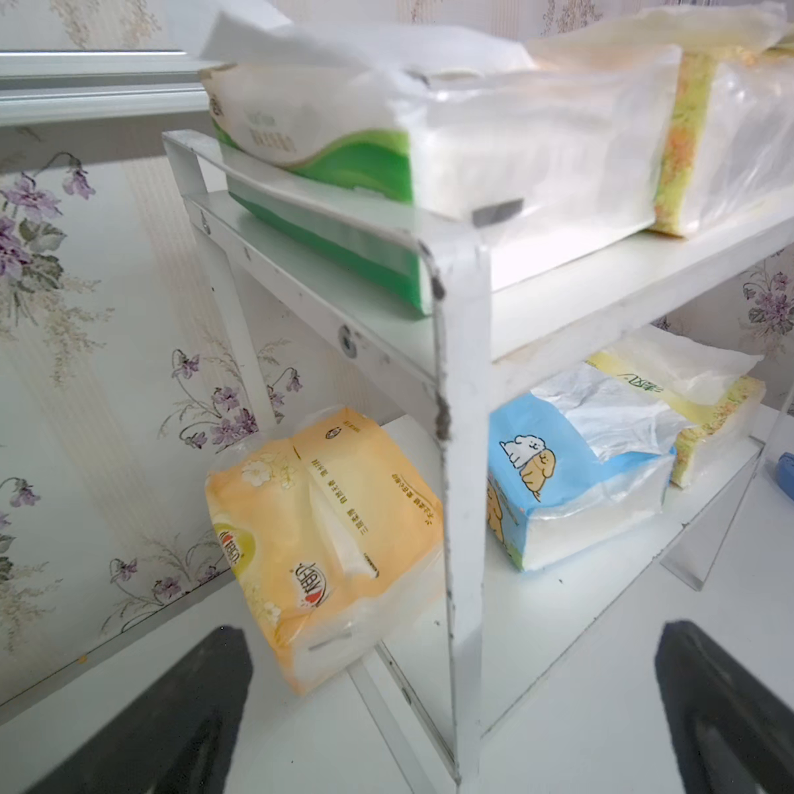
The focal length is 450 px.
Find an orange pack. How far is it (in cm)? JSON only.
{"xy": [325, 535], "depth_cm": 22.6}
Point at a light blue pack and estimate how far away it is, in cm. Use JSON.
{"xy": [550, 496], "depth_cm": 22.9}
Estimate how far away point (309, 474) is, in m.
0.255
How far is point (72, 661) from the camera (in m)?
0.388
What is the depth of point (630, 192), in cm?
12.8
